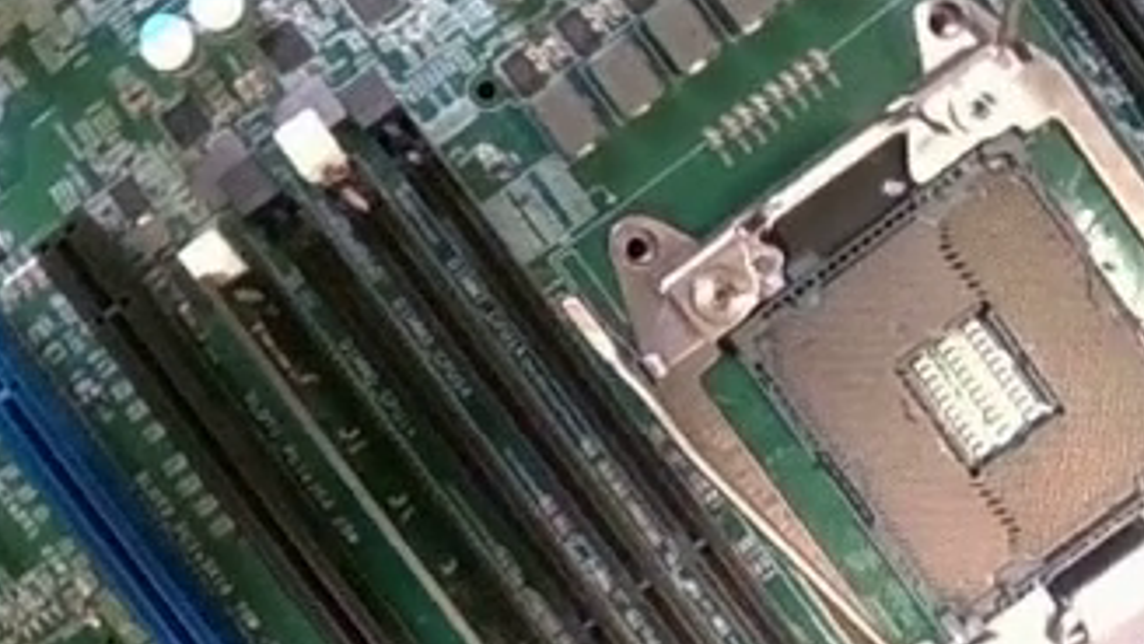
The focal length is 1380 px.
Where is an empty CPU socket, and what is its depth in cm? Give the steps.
Pixel: (1002, 376)
Opposite edges: (865, 235), (1089, 543)
Size in the image = √((1089 − 865)² + (543 − 235)²) = 381 px
Actual size ≈ 5.7 cm
Distance = focal length × actual size ÷ size in the image = 1380 × 5.7 ÷ 381 = 20.6 cm
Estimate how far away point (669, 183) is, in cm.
20.7
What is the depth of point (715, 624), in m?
0.21
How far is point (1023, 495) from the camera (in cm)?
20.6
